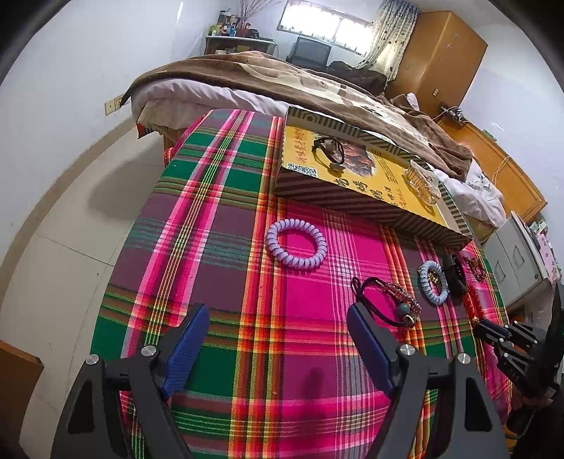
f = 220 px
(1) Please report the distance between the lens and the yellow box at x=353, y=177. Reply in plain English.
Solution: Roughly 28.6 cm.
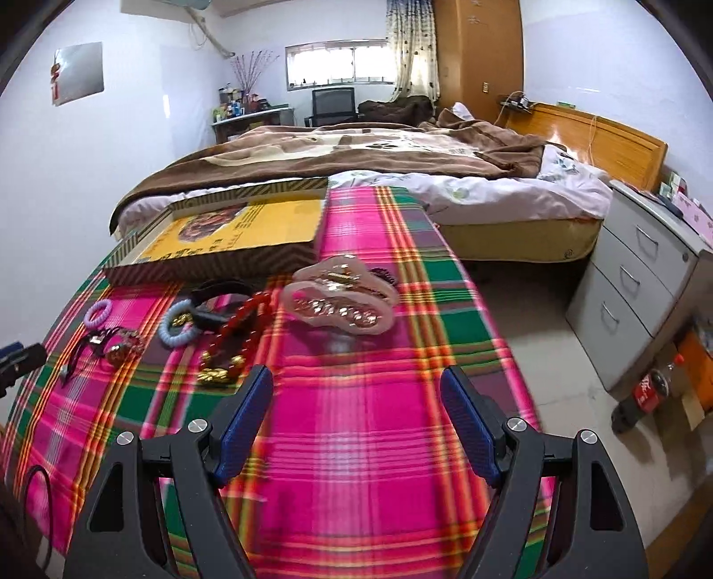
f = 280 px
(2) Please report the distance between the lens and point x=230, y=487. Reply in plain English.
Solution: Roughly 12.1 cm.
